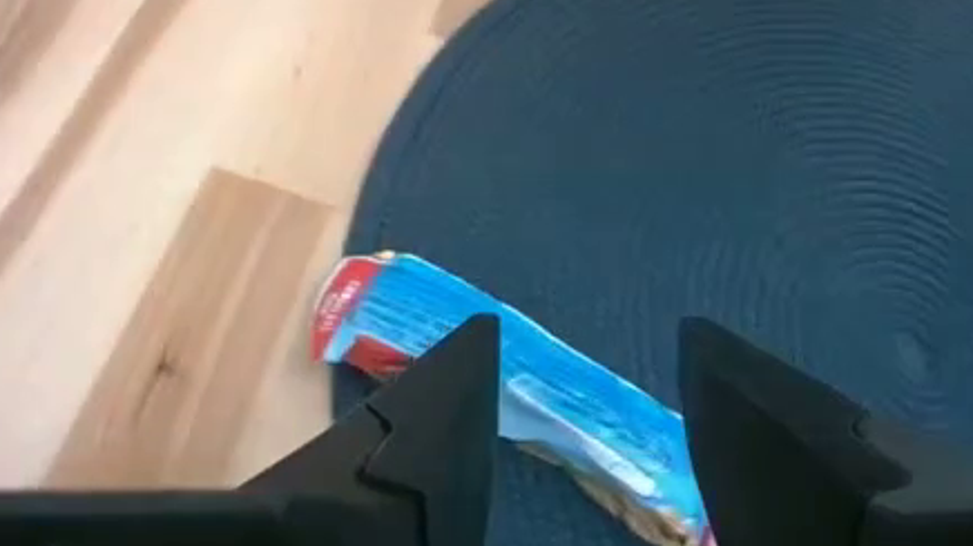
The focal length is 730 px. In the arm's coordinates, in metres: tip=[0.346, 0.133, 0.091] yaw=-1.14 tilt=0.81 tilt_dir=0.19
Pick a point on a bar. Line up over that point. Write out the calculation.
Bar: at (565, 413)
Spot straight below the gripper: (467, 436)
Offset right in the image ~ 0.022 m
Offset up in the image ~ 0.004 m
Image right, in the arm's axes = (cos(yaw), sin(yaw)) = (cos(-1.14), sin(-1.14)) = (0.418, -0.909)
Image up, in the arm's axes = (-sin(yaw), cos(yaw)) = (0.909, 0.418)
Move = offset right * image right + offset up * image up = 0.022 * (0.418, -0.909) + 0.004 * (0.909, 0.418) = (0.013, -0.018) m
Goal = tip + move = (0.346, 0.133) + (0.013, -0.018) = (0.359, 0.115) m
Length of the move = sqrt(0.013**2 + (-0.018)**2) = 0.022 m
Already lined up (within 0.02 m)? 0.022 >= 0.02, so no
